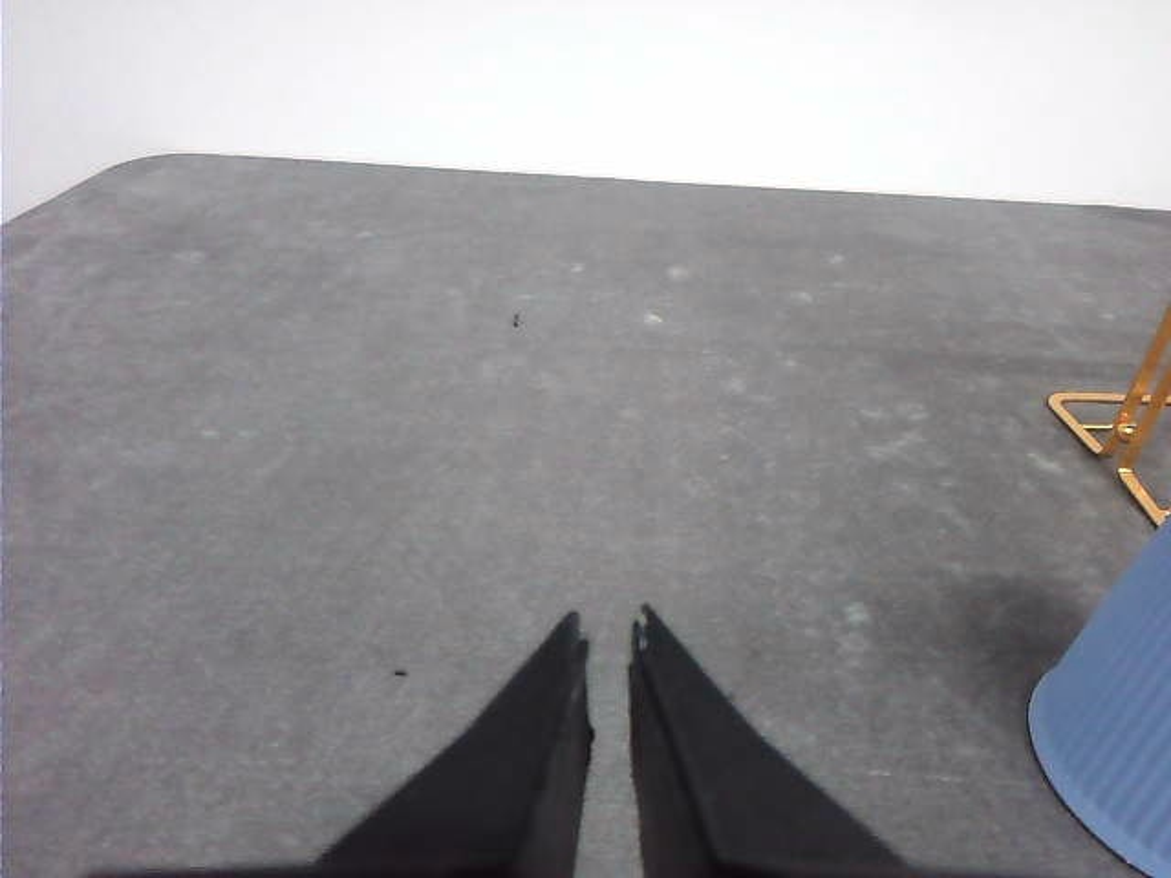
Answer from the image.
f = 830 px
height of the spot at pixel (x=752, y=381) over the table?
0.0 centimeters

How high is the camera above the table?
20.2 centimeters

